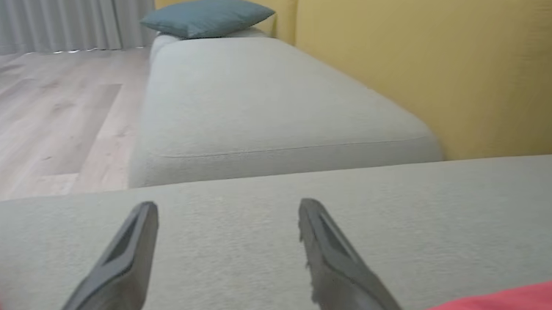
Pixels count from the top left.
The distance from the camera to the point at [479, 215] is 14.1 inches.
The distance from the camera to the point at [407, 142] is 26.3 inches.
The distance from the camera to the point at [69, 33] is 127.5 inches.
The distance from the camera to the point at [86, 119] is 64.2 inches.
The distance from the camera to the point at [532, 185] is 16.7 inches.
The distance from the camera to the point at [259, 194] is 15.4 inches.
